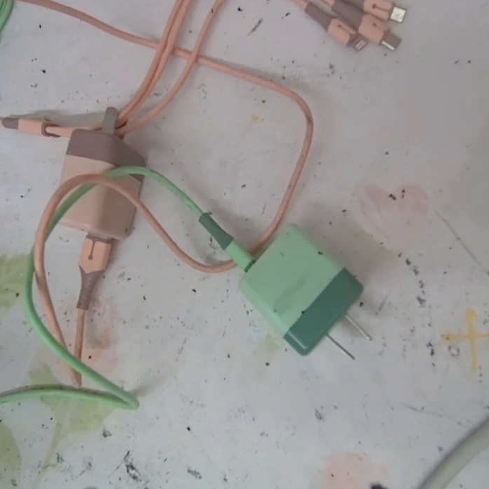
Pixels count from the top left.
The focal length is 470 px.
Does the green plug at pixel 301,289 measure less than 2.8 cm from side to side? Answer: no
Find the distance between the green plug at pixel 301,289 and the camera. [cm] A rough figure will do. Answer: 21 cm
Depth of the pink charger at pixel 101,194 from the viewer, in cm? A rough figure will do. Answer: 23 cm
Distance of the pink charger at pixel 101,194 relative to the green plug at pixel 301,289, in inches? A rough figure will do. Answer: 4 in
